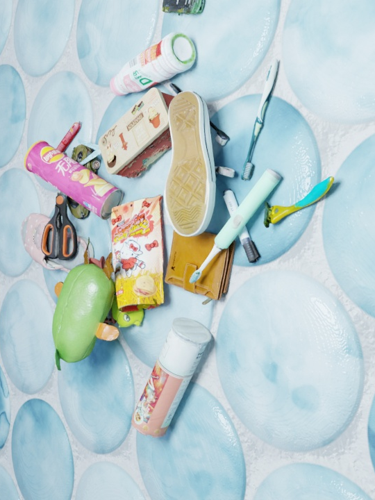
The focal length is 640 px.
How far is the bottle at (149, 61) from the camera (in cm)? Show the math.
Edge pixels: (110, 86), (194, 44)
True size across the line of sight: about 17.3 cm
Apparent size = sqrt((194 - 110)^2 + (86 - 44)^2) = 94 px
Depth = focal length * true size / apparent size = 640 * 17.3 / 94 = 117.8 cm
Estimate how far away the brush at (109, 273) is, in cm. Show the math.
Edge pixels: (100, 256), (108, 324)
True size across the line of sight: about 13.7 cm
Apparent size = sqrt((108 - 100)^2 + (324 - 256)^2) = 68 px
Depth = focal length * true size / apparent size = 640 * 13.7 / 68 = 128.9 cm
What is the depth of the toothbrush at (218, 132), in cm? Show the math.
Edge pixels: (170, 82), (226, 143)
True size across the line of sight: about 14.4 cm
Apparent size = sqrt((226 - 170)^2 + (143 - 82)^2) = 83 px
Depth = focal length * true size / apparent size = 640 * 14.4 / 83 = 111.0 cm
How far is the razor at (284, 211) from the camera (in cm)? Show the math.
Edge pixels: (264, 216), (332, 184)
True size across the line of sight: about 11.0 cm
Apparent size = sqrt((332 - 264)^2 + (216 - 184)^2) = 75 px
Depth = focal length * true size / apparent size = 640 * 11.0 / 75 = 93.9 cm
